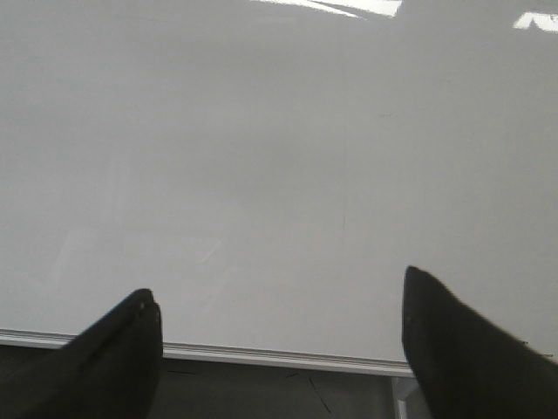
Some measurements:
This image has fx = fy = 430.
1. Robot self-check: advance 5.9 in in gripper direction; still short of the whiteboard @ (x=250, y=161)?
Yes
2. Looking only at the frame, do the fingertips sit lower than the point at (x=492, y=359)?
No.
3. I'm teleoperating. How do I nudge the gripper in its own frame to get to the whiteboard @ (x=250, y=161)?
Move the gripper 27 mm left, 25 mm down and 251 mm forward.
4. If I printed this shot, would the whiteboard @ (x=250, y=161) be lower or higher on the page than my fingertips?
The whiteboard @ (x=250, y=161) is higher in the shot.
